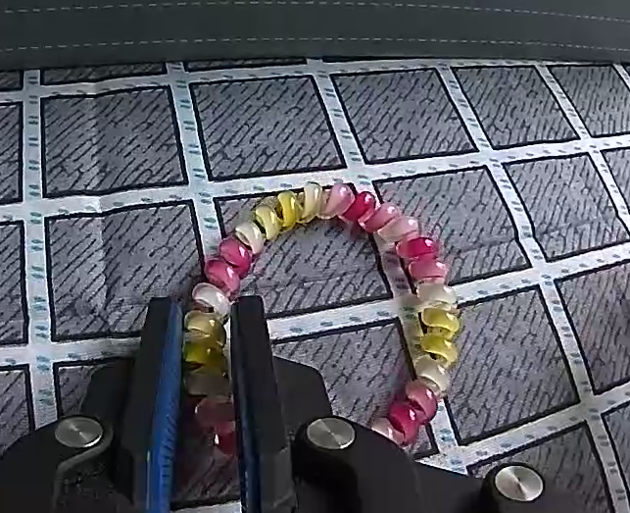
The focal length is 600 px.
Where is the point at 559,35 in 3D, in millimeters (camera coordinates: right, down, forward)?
(90, -73, 192)

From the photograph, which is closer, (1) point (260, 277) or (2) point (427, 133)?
(1) point (260, 277)

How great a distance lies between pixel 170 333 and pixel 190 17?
0.091 m

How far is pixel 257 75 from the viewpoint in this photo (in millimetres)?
172

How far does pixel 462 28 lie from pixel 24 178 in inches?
5.45

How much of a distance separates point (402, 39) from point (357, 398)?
0.109 m

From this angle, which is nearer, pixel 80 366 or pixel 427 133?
pixel 80 366

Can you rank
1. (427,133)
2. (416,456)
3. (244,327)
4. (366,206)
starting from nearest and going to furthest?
1. (244,327)
2. (416,456)
3. (366,206)
4. (427,133)

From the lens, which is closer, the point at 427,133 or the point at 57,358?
the point at 57,358

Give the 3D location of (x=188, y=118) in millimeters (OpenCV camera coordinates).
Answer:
(-34, -38, 160)

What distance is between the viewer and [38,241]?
0.443 ft

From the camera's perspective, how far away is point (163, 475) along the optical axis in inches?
3.12

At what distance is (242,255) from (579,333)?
0.307 feet

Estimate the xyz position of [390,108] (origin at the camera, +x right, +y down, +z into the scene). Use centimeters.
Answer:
(2.3, -4.3, 17.7)

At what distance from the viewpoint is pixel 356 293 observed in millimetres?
146

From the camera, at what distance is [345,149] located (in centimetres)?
16.6

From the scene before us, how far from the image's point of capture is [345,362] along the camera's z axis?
13.8 cm

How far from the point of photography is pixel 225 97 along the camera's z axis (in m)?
0.166

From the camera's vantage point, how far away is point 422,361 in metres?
0.140

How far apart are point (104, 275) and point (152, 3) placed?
72mm

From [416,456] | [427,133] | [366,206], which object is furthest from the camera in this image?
[427,133]

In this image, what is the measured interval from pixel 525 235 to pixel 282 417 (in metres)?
0.103

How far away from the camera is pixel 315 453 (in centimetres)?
8.2
